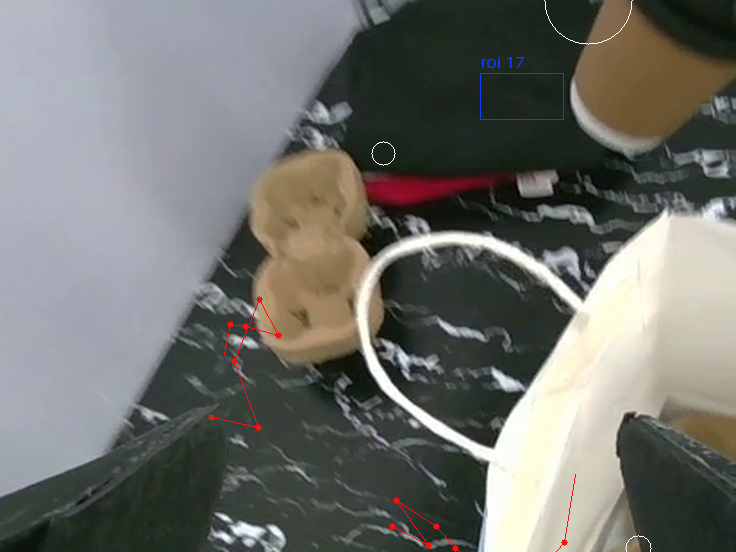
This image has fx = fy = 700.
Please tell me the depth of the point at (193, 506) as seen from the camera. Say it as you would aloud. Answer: five inches
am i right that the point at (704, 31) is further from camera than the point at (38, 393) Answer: no
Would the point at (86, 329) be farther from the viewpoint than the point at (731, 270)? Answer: yes
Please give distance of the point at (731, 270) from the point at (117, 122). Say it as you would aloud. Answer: twenty inches
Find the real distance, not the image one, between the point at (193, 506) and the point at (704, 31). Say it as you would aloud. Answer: eleven inches
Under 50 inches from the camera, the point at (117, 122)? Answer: yes
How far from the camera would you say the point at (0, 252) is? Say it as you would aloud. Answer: twenty-two inches
